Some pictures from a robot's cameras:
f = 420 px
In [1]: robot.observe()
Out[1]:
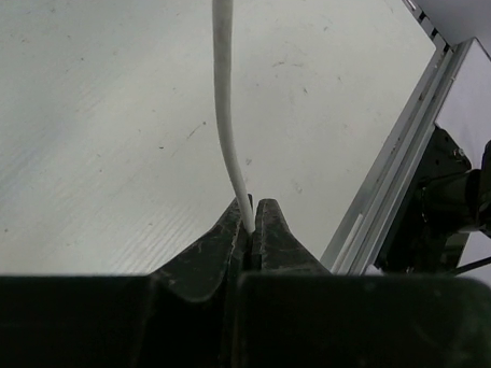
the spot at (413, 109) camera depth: 48.9 cm
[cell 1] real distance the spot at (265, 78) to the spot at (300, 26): 8.1 cm
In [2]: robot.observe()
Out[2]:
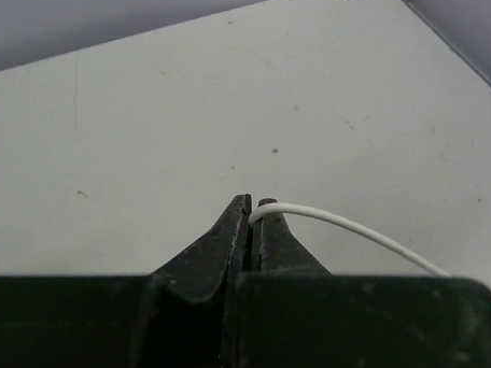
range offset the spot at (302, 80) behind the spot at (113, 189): 12.6 cm
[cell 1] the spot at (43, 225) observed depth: 26.8 cm
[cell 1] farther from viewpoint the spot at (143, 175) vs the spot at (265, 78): The spot at (265, 78)
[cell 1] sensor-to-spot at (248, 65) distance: 37.0 cm
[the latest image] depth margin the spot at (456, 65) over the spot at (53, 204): 23.6 cm
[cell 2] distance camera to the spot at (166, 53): 51.6 cm
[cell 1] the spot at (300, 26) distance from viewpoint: 41.2 cm
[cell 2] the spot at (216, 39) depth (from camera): 54.6 cm
